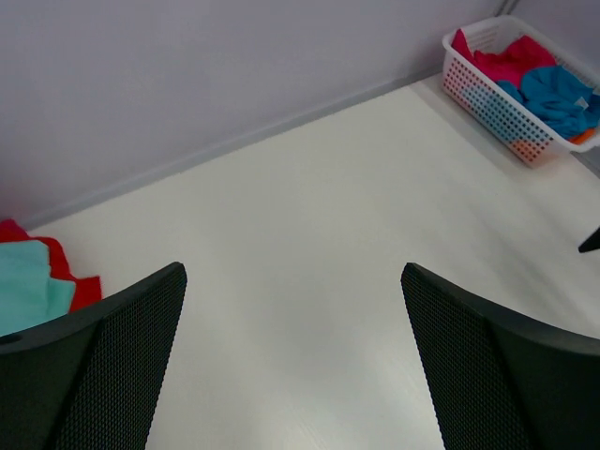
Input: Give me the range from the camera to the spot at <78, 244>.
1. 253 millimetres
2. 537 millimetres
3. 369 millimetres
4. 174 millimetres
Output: 2
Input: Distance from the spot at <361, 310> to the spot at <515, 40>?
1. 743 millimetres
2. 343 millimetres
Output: 1
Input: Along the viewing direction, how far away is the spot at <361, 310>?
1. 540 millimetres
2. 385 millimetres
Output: 1
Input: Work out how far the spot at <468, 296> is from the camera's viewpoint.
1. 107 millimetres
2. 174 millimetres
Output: 1
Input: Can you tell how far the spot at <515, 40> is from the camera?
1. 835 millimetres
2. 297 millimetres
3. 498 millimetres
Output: 1
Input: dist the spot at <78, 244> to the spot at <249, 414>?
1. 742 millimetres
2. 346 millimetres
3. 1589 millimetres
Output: 2
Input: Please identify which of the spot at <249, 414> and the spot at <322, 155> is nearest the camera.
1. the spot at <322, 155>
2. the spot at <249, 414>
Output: 2
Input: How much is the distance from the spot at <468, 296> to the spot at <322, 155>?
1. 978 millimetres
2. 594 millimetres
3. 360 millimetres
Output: 2
